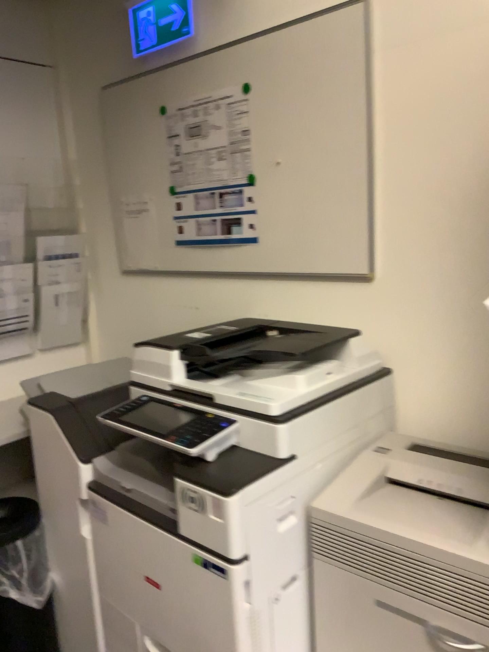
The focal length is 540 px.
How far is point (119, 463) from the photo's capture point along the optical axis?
1.49 meters

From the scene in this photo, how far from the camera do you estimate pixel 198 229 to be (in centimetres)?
198

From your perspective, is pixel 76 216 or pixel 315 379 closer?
pixel 315 379

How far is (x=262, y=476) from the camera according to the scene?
118 cm

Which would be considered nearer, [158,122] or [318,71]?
[318,71]

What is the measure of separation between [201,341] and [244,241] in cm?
45

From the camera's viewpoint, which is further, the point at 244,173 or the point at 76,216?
the point at 76,216

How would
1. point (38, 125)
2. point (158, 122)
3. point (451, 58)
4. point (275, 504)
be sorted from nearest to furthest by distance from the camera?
point (275, 504) → point (451, 58) → point (158, 122) → point (38, 125)

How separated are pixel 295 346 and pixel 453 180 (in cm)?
59

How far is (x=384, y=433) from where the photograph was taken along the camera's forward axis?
1.53m

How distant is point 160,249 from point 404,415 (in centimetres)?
112

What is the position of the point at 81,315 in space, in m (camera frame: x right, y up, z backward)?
(-0.74, 0.01, -2.51)

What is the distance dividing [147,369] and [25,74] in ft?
5.10

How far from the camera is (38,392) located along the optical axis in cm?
187

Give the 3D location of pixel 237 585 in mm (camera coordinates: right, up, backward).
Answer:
(-14, -559, -1140)

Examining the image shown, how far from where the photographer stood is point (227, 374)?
149cm

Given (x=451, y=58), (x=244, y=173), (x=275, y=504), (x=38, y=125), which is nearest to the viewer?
(x=275, y=504)

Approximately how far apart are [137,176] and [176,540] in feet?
4.69

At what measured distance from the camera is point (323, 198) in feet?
5.33

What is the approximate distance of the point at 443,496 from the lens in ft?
4.11

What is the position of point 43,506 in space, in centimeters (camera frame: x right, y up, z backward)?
(-65, -61, -177)

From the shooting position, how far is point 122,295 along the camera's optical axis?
93.5 inches

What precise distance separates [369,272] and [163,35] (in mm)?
1124
